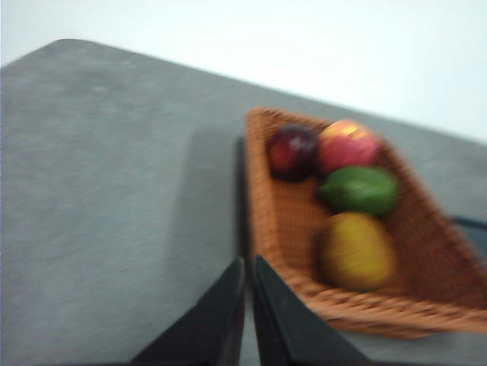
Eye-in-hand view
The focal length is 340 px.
(1) Which half of the photo should I crop off to keep the golden oval fruit, left or right? Return JSON.
Solution: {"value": "left"}
(2) Which side of the red fruit @ (x=349, y=146) is its far side from the gripper, left or right, as the camera sees it? Return JSON.
Solution: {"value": "right"}
(3) Seen through the back of a slide of this image, which side holds the golden oval fruit, right or left? Return JSON.
Solution: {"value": "left"}
(4) After a quarter turn to the right, which edge would the red fruit @ (x=349, y=146) be closer to, the top or bottom? Return JSON.
Solution: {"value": "bottom"}
